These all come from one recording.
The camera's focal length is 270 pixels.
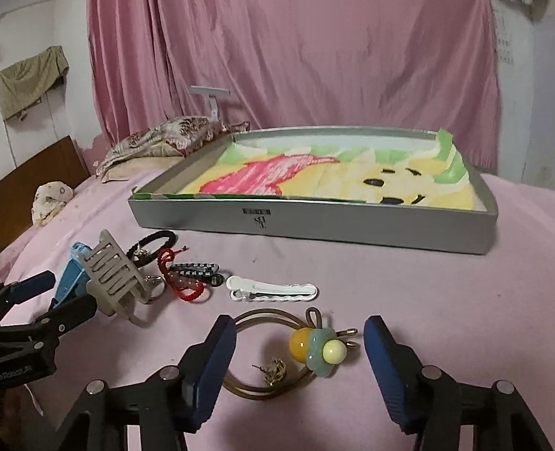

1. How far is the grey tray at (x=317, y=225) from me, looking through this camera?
0.19 meters
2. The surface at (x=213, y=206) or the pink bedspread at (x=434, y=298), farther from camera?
the surface at (x=213, y=206)
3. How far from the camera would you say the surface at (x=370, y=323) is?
0.10 meters
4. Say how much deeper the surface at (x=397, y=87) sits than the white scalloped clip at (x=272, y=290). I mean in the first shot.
0.82 meters
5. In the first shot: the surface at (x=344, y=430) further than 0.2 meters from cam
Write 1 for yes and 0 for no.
0
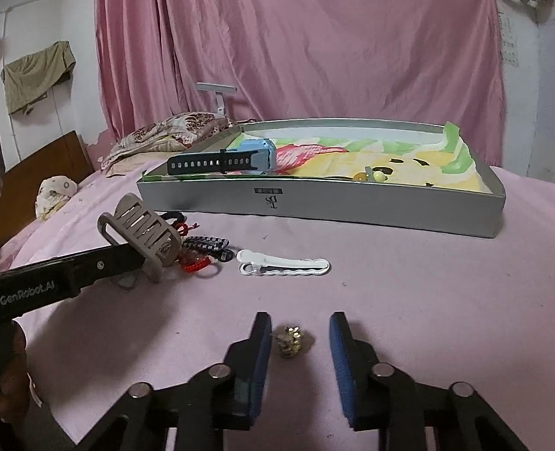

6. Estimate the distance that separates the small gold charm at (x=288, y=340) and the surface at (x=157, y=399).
0.07 meters
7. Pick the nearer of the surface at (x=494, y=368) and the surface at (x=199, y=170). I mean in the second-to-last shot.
the surface at (x=494, y=368)
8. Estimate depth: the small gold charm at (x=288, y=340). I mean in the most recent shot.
0.11 meters
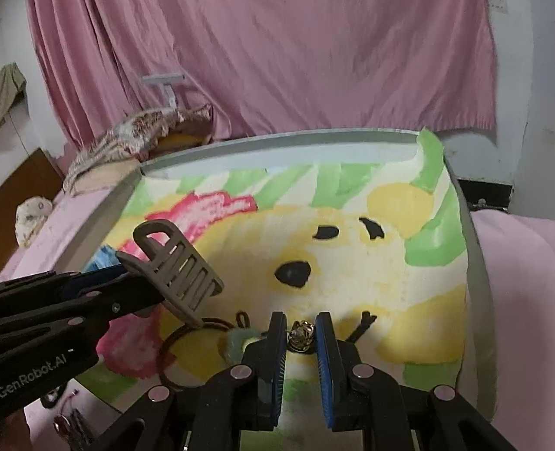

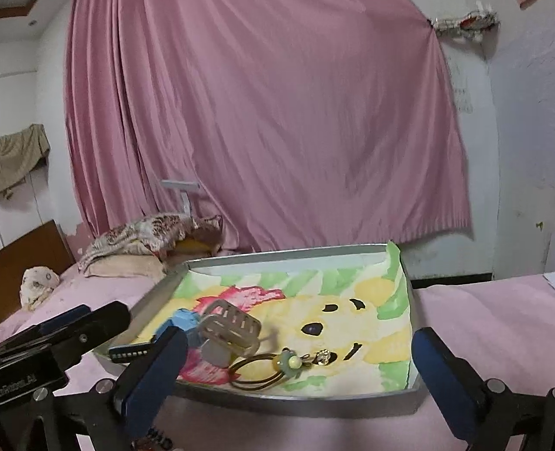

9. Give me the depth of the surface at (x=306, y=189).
1.25 meters
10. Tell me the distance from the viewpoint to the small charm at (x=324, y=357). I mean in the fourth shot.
0.22 meters
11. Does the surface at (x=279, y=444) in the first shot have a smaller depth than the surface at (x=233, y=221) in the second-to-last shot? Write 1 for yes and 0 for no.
1
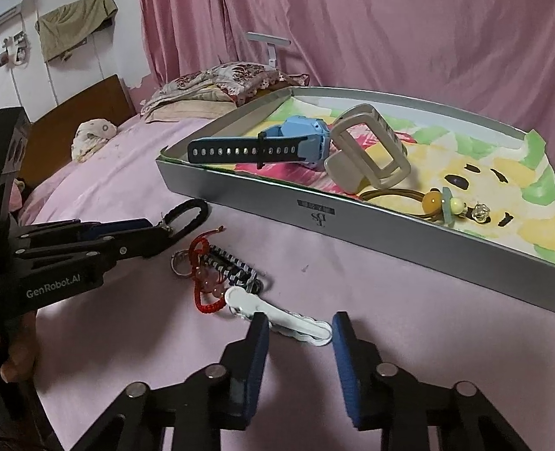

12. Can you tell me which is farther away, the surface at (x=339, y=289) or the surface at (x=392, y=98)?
the surface at (x=392, y=98)
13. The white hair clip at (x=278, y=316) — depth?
0.12 meters
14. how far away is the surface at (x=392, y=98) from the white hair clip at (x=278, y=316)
0.32 meters
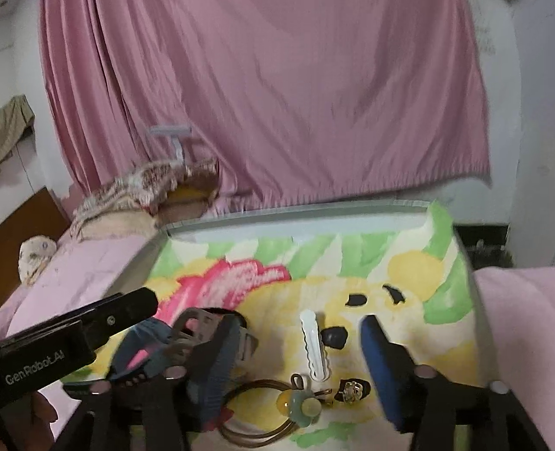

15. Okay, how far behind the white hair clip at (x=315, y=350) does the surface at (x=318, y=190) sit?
1.04 meters
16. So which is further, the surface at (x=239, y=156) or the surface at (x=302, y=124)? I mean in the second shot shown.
the surface at (x=302, y=124)
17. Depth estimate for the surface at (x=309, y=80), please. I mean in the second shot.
1.14 meters
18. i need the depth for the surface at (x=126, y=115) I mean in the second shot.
1.52 meters
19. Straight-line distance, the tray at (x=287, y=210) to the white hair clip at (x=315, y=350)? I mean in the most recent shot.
0.17 meters
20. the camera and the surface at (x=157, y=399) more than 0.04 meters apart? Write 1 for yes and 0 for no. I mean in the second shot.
1
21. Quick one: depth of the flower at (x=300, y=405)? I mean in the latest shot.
0.13 meters
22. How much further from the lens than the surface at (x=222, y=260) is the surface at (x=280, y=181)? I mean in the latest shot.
0.93 meters
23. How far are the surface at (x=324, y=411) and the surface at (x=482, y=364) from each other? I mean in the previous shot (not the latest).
0.08 meters
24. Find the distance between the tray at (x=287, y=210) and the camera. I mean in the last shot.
0.31 meters
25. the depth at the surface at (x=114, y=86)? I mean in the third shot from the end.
1.22 meters
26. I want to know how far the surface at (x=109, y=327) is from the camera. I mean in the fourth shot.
0.12 meters
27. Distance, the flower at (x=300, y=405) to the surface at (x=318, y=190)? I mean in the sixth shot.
1.13 meters
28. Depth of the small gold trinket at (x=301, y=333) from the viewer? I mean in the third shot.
0.12 meters
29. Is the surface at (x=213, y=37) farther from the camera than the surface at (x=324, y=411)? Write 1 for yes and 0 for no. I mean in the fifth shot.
1
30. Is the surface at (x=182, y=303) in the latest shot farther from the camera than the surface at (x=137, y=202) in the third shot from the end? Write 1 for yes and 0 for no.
0
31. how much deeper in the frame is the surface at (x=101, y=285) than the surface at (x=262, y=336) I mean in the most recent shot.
0.15 meters
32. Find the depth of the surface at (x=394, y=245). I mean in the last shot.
0.25 meters
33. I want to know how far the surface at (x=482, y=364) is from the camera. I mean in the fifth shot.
0.09 meters
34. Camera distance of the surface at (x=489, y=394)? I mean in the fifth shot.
0.07 meters
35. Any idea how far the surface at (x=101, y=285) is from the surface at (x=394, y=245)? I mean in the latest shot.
0.41 meters
